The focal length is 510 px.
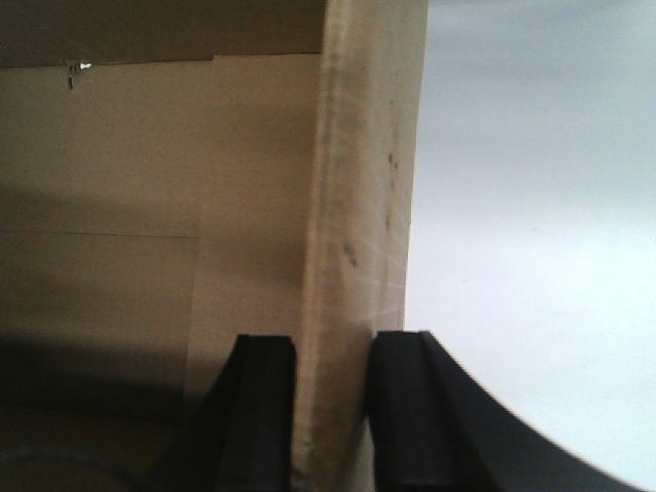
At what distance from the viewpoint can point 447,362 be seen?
3.76 inches

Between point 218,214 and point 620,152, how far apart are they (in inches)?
12.96

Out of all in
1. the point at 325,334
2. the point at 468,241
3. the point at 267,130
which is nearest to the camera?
the point at 325,334

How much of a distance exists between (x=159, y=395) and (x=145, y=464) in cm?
10.3

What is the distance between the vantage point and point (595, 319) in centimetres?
40.9

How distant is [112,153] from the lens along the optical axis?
0.377 m

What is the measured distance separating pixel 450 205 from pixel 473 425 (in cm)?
37.9

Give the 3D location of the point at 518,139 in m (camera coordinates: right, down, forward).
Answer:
(0.163, -0.077, 0.442)

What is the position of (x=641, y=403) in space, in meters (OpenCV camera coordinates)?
(0.238, 0.132, 0.392)

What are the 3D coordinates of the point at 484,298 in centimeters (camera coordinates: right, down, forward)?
(13.0, 5.7, 42.5)

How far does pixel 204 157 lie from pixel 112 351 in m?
0.151

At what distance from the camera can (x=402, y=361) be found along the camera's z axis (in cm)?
9.7

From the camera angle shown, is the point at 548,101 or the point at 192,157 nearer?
the point at 192,157

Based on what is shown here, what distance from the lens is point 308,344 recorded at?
7.9 cm

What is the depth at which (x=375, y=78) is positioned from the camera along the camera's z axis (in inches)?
3.92

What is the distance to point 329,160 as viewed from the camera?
0.081 metres

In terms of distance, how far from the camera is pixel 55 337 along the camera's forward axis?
1.220 ft

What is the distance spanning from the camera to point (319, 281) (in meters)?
0.080

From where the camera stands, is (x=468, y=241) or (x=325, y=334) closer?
(x=325, y=334)

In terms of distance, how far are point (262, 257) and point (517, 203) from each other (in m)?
0.227

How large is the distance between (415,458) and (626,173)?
1.394 feet

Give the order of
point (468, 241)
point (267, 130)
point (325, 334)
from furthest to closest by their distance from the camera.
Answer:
point (468, 241) > point (267, 130) > point (325, 334)
